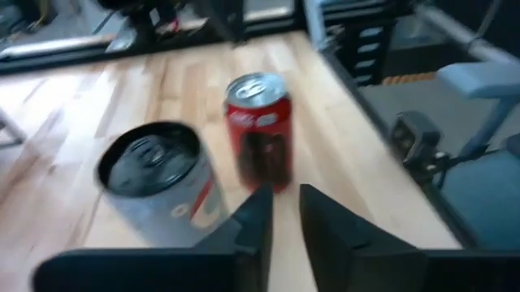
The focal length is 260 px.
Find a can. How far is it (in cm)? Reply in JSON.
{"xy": [258, 105], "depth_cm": 21.5}
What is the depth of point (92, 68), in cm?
56.7
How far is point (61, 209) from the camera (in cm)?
30.8
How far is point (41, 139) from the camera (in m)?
0.41
